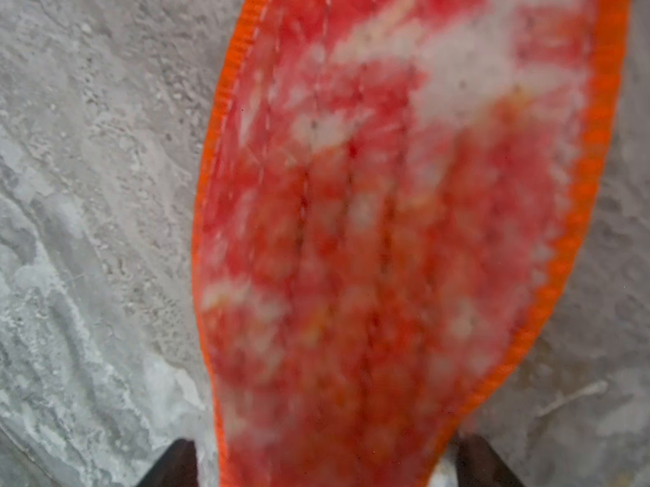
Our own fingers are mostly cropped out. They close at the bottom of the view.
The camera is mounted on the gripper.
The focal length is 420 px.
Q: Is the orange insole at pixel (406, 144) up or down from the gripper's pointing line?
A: Up.
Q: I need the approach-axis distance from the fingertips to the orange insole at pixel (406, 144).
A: 0.7 cm.
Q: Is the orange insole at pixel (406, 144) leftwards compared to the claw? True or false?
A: False.
